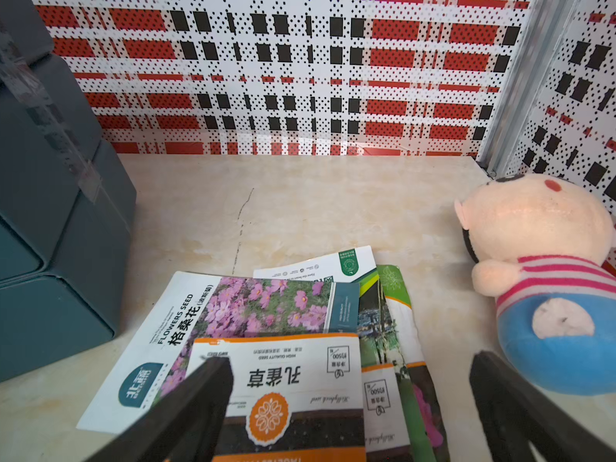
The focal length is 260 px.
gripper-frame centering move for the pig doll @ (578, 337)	13.5cm to the right / 3.3cm down
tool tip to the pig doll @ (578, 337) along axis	4.7cm
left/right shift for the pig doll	13.5cm to the right
